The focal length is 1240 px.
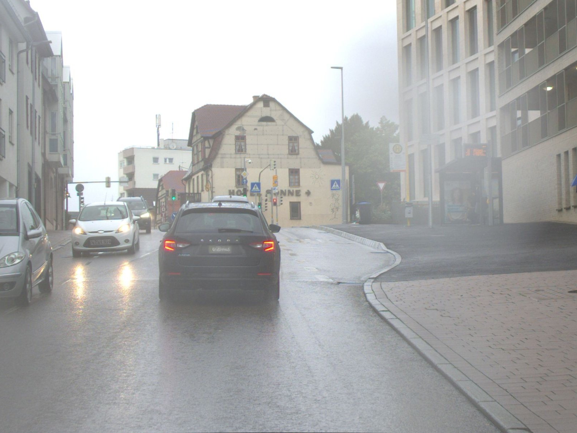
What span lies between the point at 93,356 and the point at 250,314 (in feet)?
16.9

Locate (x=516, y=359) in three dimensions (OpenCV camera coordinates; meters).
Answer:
(2.07, 1.29, 11.25)

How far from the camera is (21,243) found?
1815 centimetres

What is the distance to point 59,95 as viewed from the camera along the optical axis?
206ft

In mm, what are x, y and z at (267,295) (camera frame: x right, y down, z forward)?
(-296, 1092, 17136)

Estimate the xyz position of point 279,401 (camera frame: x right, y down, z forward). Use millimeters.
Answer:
(-67, 1393, 9351)

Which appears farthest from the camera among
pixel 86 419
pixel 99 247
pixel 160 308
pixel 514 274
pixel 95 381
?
pixel 99 247

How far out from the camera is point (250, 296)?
17094 mm

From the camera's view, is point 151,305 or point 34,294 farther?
point 34,294

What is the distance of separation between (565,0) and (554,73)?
293 cm

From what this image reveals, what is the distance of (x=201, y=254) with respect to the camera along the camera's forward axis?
55.9 ft

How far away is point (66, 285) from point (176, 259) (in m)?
4.69

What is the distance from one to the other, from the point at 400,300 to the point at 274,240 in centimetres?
220

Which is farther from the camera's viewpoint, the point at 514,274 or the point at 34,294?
the point at 514,274

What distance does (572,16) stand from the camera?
46930mm

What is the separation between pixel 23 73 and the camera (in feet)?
157

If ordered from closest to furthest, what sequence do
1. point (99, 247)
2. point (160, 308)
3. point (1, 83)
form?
point (160, 308) → point (99, 247) → point (1, 83)

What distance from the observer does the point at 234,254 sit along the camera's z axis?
55.8 feet

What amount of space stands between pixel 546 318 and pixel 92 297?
7253 mm

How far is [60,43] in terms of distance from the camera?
189ft

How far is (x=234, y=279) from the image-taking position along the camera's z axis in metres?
17.0

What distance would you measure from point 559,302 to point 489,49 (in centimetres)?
5832
